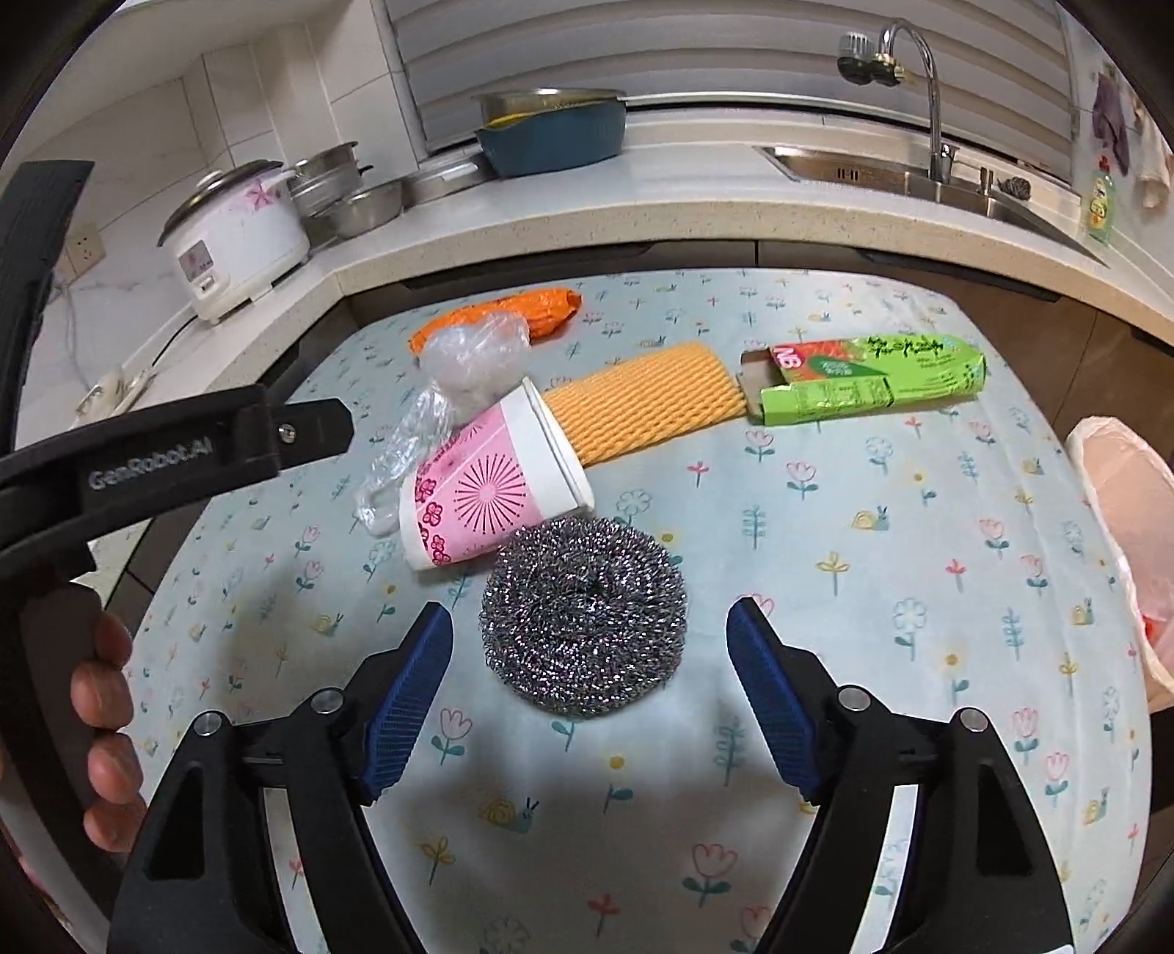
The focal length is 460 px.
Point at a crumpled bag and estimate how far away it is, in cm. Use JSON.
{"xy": [481, 360], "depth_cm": 25.6}
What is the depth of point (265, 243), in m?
0.496
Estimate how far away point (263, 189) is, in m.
0.448
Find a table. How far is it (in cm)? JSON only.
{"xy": [918, 661], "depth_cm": 13.4}
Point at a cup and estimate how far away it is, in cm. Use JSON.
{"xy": [489, 489], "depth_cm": 18.6}
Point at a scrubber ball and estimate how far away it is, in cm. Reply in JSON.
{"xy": [584, 615], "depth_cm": 14.6}
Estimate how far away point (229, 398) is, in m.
0.071
